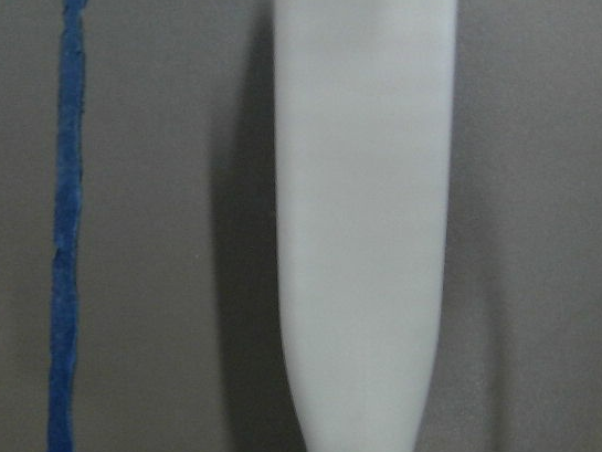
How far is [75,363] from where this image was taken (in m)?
0.189

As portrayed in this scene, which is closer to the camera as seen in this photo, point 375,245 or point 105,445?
point 375,245

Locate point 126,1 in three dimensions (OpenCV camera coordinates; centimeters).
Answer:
(-6.4, -8.2, 18.8)

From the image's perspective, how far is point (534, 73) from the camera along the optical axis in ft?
0.616

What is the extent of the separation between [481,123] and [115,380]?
16.5 centimetres

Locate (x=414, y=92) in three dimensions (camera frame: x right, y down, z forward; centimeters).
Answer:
(2.2, -2.6, 10.0)

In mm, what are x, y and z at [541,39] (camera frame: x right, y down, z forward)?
(88, -69, 188)

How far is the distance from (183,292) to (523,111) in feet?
0.465

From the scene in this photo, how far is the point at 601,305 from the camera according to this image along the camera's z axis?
0.188 m

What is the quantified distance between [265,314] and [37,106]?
11.3 cm

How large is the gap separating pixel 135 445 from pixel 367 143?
5.99 inches

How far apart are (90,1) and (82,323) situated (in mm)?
118

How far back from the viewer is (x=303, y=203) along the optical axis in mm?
102

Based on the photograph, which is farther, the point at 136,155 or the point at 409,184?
the point at 136,155

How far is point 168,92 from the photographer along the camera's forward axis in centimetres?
18.8

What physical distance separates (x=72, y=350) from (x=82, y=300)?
0.019 m

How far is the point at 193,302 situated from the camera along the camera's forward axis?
18.9 cm

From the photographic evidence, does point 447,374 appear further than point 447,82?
Yes

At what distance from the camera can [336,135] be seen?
100 mm

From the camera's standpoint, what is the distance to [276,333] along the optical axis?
0.189 meters

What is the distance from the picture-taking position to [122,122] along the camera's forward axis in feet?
0.618
